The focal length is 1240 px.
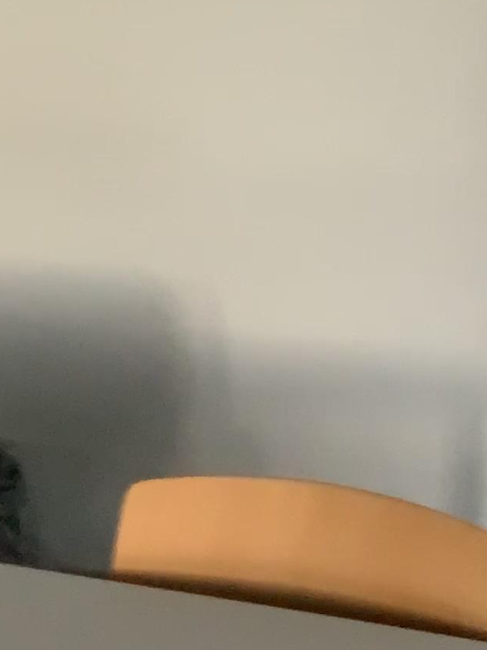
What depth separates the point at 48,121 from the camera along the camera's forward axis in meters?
2.02

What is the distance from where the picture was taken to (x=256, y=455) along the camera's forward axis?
2.22 meters

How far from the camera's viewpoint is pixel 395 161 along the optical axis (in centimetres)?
189

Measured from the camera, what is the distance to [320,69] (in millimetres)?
1858

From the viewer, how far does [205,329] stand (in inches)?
83.7

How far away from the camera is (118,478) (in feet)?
7.58

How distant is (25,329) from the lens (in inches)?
87.8

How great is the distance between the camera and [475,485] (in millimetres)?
2112

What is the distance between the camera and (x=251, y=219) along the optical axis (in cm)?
200

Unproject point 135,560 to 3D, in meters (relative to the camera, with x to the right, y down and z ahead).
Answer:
(-0.11, 0.25, 1.33)

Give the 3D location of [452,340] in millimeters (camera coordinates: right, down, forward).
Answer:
(342, 26, 2005)

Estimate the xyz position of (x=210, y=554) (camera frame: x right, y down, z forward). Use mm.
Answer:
(-34, 240, 1302)
